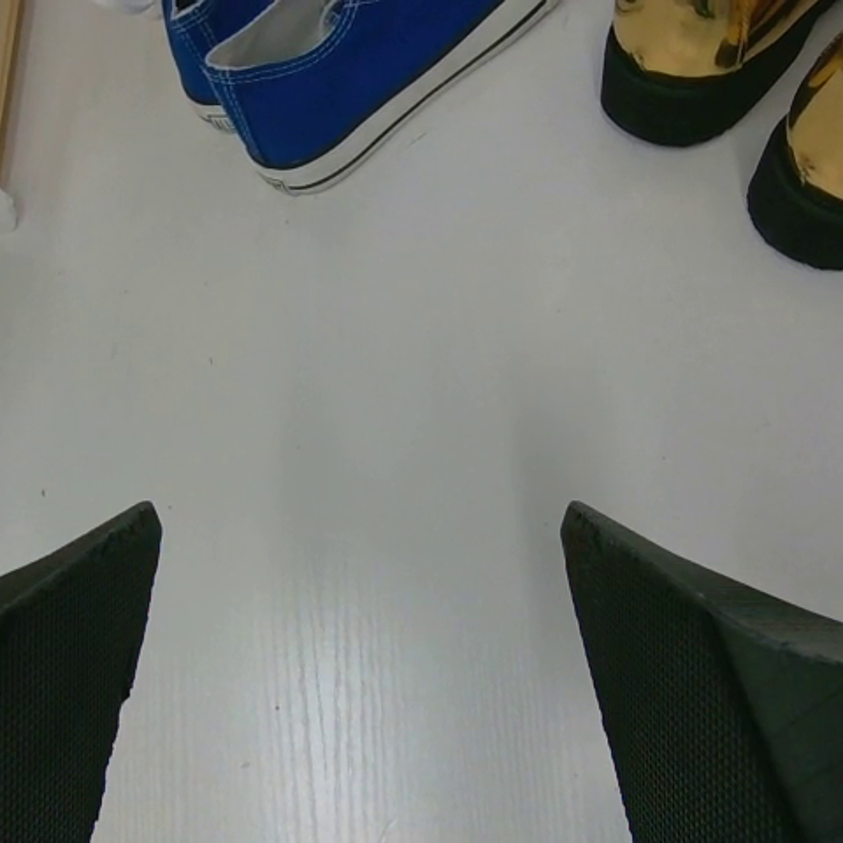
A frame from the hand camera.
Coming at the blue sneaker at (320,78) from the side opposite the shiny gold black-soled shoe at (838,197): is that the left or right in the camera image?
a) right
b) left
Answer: b
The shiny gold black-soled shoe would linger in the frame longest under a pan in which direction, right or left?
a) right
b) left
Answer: a
